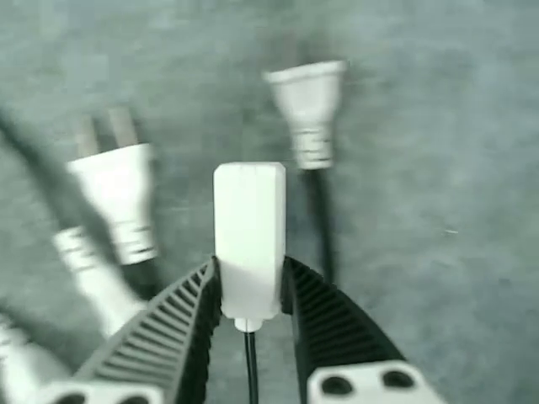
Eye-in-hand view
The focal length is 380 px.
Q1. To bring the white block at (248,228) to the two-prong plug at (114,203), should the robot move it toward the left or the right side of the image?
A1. left

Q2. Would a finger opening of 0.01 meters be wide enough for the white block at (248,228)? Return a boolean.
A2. false

